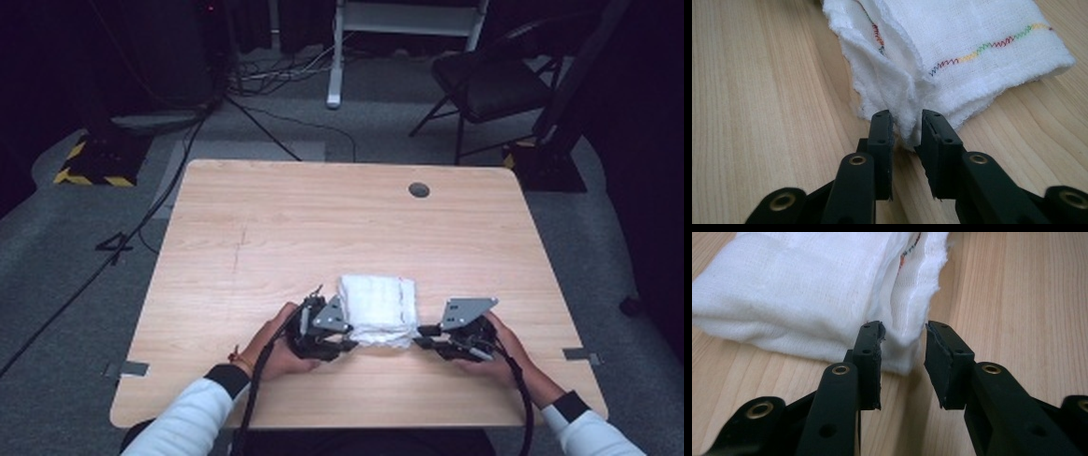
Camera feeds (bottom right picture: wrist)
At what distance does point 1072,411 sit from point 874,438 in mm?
82

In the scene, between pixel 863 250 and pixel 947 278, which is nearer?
pixel 863 250

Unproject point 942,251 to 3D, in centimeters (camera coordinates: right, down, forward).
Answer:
(3.0, -5.3, 11.6)

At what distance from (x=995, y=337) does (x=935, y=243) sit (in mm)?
67

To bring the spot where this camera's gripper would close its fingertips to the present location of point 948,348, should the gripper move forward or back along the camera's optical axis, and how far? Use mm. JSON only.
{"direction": "back", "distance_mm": 29}

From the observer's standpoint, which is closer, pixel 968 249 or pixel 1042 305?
pixel 1042 305

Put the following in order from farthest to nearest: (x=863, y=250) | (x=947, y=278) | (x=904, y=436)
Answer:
(x=947, y=278)
(x=863, y=250)
(x=904, y=436)

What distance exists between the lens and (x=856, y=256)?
12.2cm

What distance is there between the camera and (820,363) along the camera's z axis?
12.3 centimetres

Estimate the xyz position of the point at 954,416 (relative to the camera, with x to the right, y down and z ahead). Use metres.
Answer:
(0.034, 0.038, 0.107)

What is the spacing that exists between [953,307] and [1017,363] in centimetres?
5.2

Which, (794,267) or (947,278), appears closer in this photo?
(794,267)

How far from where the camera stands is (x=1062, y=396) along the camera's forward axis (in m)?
0.109

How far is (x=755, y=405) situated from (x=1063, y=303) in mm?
179

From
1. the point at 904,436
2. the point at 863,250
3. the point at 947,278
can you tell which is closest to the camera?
the point at 904,436

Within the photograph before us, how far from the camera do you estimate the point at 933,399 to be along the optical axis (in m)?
0.111

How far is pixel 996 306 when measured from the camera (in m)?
0.135

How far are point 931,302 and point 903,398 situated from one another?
6.7 cm

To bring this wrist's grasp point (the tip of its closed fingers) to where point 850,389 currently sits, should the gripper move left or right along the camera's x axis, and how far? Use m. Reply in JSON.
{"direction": "left", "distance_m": 0.017}

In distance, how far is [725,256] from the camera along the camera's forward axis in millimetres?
119

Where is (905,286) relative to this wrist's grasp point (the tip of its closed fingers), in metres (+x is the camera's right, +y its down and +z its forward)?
(0.003, -0.026, 0.001)

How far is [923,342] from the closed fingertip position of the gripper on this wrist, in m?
0.017

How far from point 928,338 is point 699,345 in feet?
0.482

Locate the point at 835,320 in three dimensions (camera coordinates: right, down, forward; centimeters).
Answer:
(-2.9, -1.3, 10.6)

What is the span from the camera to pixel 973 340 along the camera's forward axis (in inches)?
4.93

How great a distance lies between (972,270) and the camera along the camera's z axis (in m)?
0.148

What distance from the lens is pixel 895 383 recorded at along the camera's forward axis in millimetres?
116
